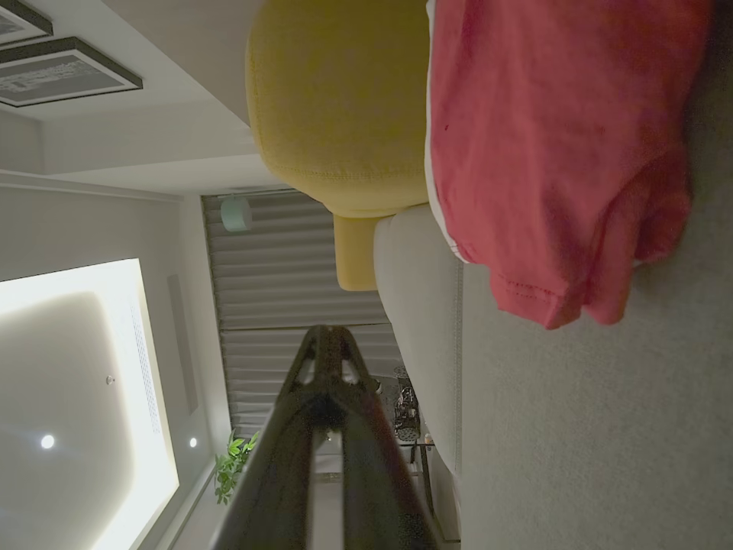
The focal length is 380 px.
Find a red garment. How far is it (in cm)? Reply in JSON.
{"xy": [560, 75], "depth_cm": 13.0}
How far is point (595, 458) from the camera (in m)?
0.200
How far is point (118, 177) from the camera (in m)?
2.263
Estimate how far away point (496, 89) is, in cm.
16.0
